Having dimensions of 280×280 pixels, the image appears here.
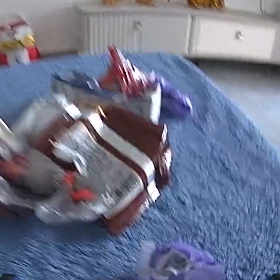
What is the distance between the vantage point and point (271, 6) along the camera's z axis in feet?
6.106

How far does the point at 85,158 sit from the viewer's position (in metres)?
0.237

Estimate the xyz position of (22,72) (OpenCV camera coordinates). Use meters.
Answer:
(-0.203, -0.124, 0.474)

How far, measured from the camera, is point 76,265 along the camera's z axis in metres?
0.186

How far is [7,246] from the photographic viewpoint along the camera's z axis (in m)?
0.194

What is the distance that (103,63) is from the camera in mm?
495

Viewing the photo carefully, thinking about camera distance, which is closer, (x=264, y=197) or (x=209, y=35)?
(x=264, y=197)

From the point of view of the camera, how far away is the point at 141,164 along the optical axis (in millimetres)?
232

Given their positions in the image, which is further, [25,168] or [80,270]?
[25,168]

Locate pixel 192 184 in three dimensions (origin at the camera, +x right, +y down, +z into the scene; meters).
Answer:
(0.048, 0.040, 0.260)

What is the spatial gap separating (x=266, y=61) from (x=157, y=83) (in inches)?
68.42

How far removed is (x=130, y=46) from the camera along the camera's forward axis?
1.606 metres

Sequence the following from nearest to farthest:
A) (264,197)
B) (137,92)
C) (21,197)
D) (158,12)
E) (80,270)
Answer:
(80,270) < (21,197) < (264,197) < (137,92) < (158,12)

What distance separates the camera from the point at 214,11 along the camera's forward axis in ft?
5.417

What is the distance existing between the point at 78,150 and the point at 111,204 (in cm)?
5.6

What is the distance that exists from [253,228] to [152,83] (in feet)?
0.700

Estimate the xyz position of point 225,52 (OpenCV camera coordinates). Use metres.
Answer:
(0.525, -0.561, 1.728)

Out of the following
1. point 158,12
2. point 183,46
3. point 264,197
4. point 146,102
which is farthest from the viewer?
point 183,46

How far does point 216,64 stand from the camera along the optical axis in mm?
1928

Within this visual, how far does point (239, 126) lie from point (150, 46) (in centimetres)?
138.4

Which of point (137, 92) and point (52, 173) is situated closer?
point (52, 173)

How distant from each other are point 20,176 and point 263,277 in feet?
0.651

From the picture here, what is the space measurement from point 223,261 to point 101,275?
8.8 cm
